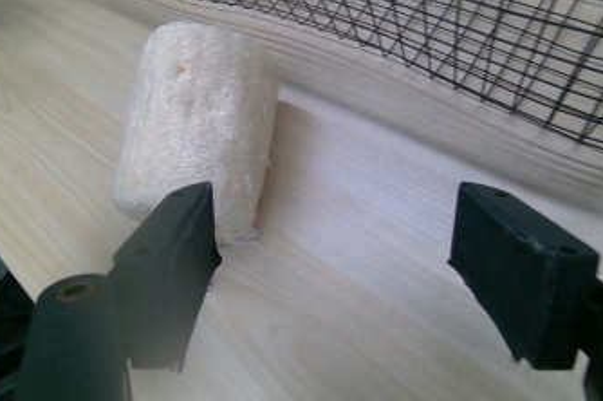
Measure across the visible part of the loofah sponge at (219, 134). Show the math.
Physical span ~ 5.8 cm
Edge pixels: (127, 116), (269, 144)
Apparent span = sqrt((269 - 127)**2 + (144 - 116)**2) = 145 px
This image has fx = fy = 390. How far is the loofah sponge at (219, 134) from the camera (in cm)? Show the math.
Depth = focal length * physical span / apparent span = 390 * 5.8 / 145 = 15.6 cm
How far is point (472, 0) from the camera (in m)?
0.183
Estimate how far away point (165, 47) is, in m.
0.155
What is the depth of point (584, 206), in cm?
14.5
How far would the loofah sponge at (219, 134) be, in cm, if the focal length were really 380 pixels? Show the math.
Depth = focal length * physical span / apparent span = 380 * 5.8 / 145 = 15.2 cm
